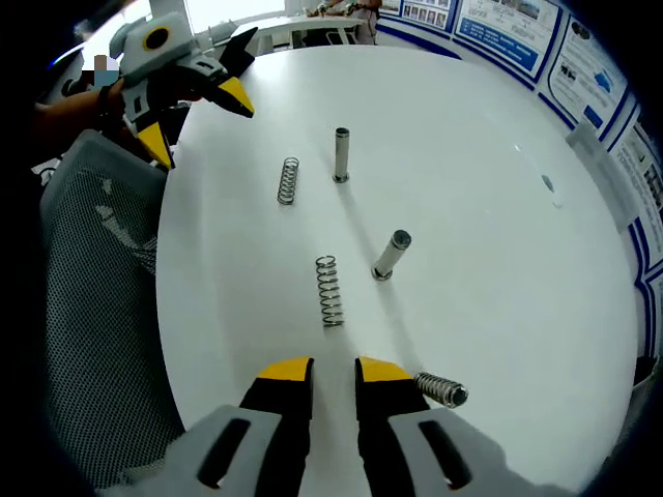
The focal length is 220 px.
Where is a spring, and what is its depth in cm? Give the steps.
Location: (325, 264)
Edges: (324, 256), (333, 327)
Size in pixels = √((333 − 324)² + (327 − 256)²) = 72 px
True size ≈ 5.6 cm
Depth = focal length × true size ÷ size in pixels = 220 × 5.6 ÷ 72 = 17.1 cm
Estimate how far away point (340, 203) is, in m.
0.196
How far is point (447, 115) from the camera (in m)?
0.277
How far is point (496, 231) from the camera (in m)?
0.190
